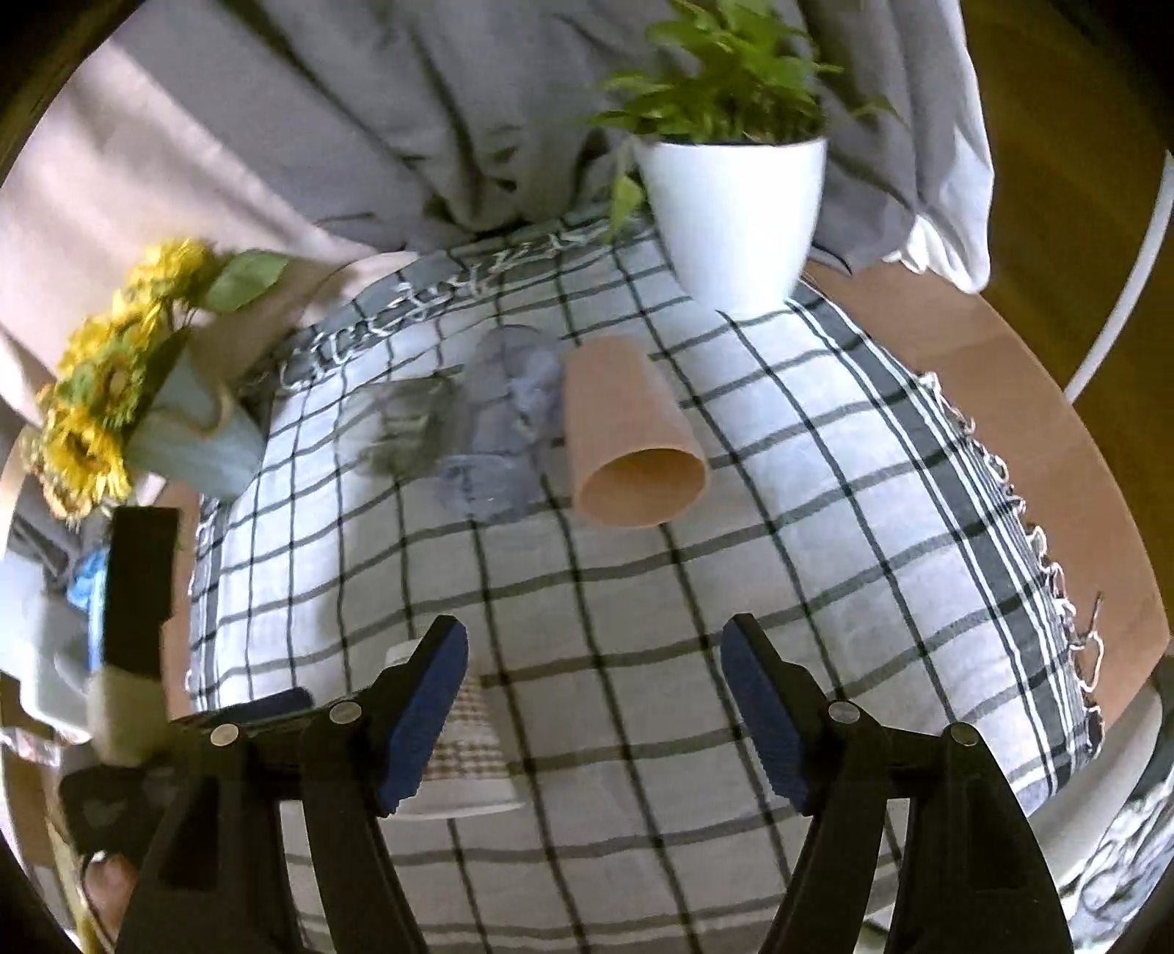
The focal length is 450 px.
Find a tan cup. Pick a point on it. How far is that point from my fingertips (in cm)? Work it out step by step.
Where the fingertips would meet: at (591, 625), depth ≈ 12.9 cm
Tan cup: at (631, 444), depth ≈ 20.8 cm
Forward = object depth - fingertip depth = 20.8 - 12.9 = 7.9 cm
Right of the fingertips ≈ 1.9 cm
Down from the fingertips ≈ -6.3 cm
Straight-line distance = √(forward² + right² + down²) = √(7.9² + 1.9² + (-6.3)²) = 10.3 cm
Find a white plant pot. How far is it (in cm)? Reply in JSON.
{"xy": [732, 213], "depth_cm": 23.1}
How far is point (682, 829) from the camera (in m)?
0.18
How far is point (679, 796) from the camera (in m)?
0.19
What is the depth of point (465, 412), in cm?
27.8
